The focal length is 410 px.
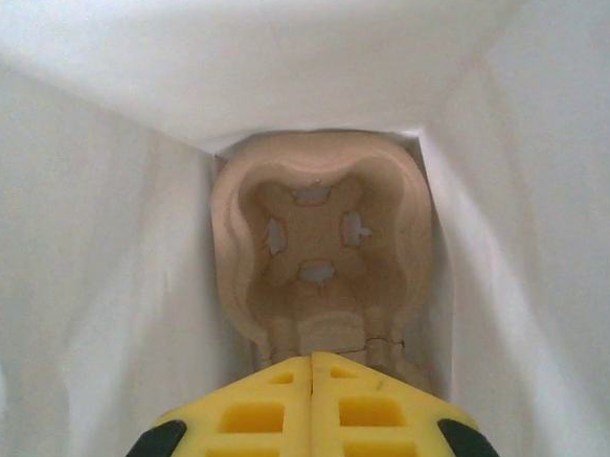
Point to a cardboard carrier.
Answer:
(321,232)

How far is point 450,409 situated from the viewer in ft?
0.219

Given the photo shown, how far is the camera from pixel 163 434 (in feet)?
0.200

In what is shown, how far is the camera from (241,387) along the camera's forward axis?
0.076m

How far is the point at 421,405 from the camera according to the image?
6.8 centimetres

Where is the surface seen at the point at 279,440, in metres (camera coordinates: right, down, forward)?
(-0.004, 0.031, 0.059)

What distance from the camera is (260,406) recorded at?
7.2 cm

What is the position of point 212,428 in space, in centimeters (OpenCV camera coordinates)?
(-1.4, 3.1, 6.3)

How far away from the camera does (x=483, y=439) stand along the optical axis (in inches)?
2.31

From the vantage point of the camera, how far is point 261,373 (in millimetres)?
82

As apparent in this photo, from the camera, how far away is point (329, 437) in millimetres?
60
